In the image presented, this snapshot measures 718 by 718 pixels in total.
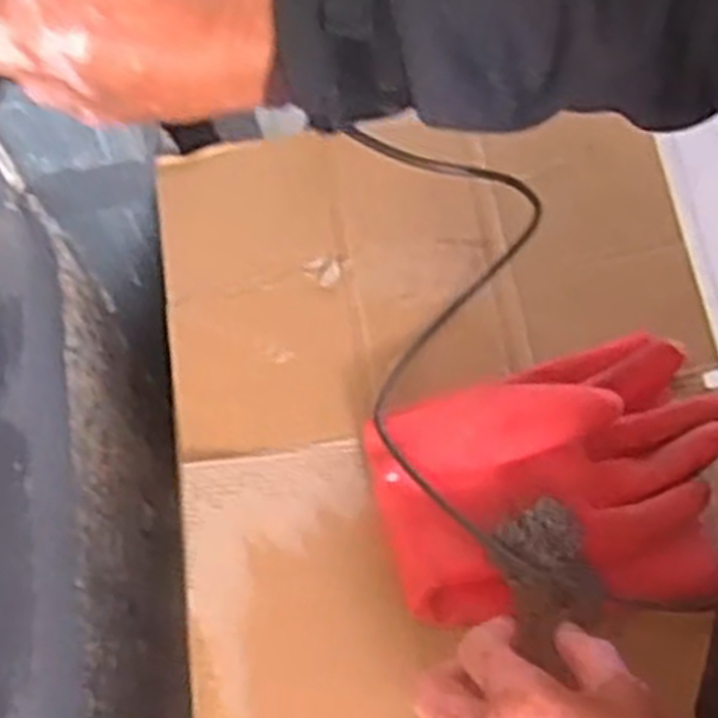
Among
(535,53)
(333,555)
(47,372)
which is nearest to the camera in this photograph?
(535,53)

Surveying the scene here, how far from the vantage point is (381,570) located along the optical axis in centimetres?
55.9

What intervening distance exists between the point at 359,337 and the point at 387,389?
3.8 cm

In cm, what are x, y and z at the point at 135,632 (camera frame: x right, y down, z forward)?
(-17.9, 22.0, 80.9)

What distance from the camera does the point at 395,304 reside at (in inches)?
25.36

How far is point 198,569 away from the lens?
0.559m

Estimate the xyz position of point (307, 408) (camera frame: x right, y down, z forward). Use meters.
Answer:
(-0.030, 0.031, 0.614)

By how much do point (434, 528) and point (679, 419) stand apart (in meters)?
0.148

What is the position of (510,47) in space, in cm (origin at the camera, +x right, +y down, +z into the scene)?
(6.3, -12.6, 43.8)

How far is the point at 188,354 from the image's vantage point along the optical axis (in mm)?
624

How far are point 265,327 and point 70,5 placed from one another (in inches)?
9.00

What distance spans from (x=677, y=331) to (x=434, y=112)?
0.780 ft

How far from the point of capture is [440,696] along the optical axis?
1.503 feet

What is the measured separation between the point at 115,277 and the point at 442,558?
375 mm

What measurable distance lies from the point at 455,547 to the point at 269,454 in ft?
0.423

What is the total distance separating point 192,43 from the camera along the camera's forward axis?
468 mm

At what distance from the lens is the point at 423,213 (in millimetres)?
661

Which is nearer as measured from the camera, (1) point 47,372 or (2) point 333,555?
(2) point 333,555

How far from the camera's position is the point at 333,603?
0.550 meters

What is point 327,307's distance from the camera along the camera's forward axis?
64.4 centimetres

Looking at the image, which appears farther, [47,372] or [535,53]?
[47,372]

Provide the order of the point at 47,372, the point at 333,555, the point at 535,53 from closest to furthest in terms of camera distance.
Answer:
the point at 535,53, the point at 333,555, the point at 47,372

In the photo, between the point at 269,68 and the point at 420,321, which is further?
the point at 420,321
